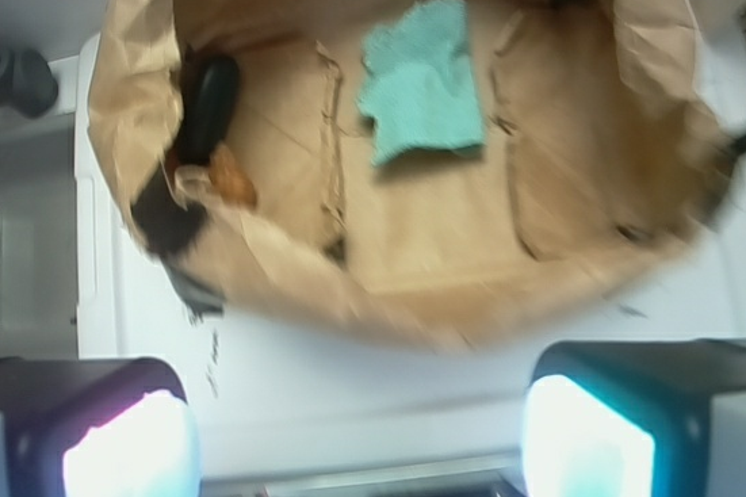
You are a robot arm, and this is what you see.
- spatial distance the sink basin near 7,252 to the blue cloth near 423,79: 12 in
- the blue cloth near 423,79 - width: 3 in
